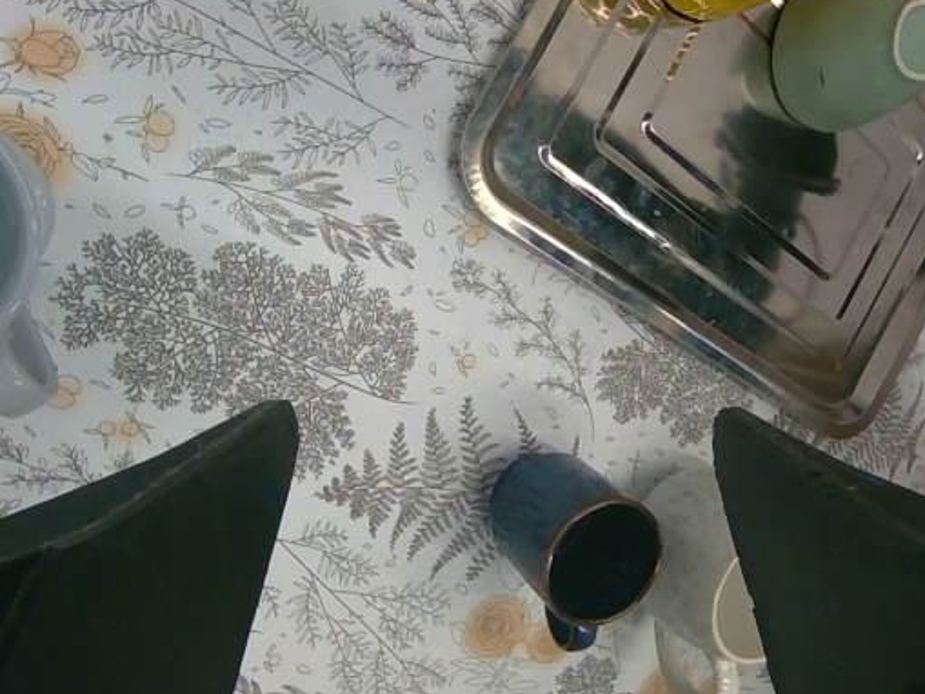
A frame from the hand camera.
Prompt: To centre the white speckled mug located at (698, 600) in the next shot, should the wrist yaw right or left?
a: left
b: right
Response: b

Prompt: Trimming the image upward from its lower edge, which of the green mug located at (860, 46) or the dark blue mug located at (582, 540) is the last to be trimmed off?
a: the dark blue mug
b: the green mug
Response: b

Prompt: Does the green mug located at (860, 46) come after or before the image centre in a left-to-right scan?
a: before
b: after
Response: b

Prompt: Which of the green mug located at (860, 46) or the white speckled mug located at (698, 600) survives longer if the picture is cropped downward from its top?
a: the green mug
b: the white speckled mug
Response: b

